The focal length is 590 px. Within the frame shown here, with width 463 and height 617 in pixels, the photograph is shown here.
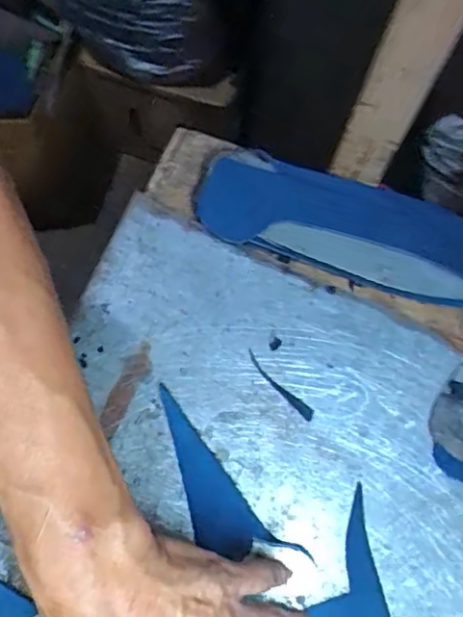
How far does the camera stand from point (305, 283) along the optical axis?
1.383 ft

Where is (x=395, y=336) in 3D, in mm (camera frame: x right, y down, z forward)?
(116, 20, 418)

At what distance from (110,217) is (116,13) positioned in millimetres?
586

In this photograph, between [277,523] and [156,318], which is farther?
[156,318]

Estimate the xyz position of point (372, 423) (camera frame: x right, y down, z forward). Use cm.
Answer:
(9.6, 7.8, 39.8)

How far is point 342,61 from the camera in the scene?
99.3 centimetres

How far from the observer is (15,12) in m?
1.343

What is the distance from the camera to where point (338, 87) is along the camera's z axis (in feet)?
3.474

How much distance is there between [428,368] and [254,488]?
0.488 feet

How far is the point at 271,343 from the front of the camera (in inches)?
16.09

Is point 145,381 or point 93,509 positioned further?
point 145,381

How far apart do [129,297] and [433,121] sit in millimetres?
1010

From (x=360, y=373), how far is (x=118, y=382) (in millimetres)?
166

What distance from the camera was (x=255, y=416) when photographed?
15.39 inches

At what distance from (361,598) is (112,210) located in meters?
1.388

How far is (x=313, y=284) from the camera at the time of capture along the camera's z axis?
1.384ft

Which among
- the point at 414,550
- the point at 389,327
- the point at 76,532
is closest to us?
the point at 76,532

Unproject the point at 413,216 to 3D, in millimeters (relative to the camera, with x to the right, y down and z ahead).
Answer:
(131, -66, 429)

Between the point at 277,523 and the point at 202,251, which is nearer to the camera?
the point at 277,523

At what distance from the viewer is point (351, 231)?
44.0cm

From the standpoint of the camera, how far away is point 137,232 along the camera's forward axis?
424 millimetres

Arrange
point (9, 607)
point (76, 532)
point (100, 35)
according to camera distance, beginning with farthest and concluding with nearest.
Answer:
point (100, 35)
point (9, 607)
point (76, 532)
